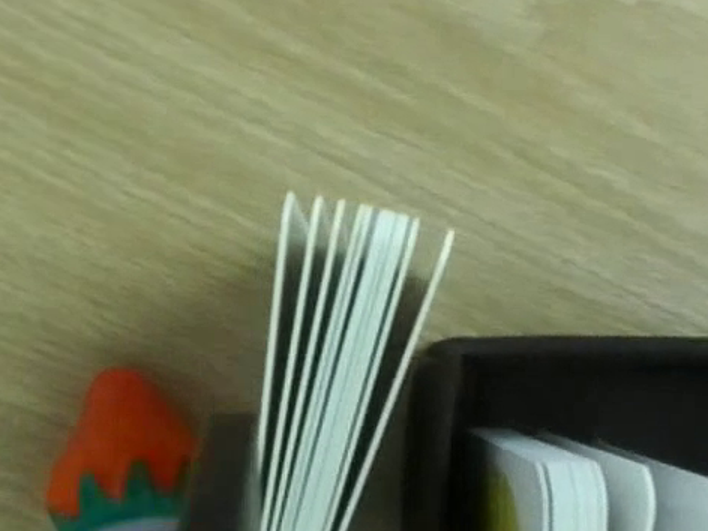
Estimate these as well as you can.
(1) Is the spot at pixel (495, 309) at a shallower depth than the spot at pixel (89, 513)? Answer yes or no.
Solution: no
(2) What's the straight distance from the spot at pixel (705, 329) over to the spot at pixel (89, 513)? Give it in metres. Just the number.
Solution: 0.178
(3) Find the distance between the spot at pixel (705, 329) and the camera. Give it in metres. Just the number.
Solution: 0.316
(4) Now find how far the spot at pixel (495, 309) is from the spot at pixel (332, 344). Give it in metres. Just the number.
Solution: 0.110
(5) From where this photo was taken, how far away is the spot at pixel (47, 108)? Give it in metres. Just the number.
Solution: 0.320
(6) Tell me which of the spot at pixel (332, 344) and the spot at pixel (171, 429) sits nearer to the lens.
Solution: spot at pixel (332, 344)
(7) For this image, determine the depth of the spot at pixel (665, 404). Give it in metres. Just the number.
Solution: 0.308
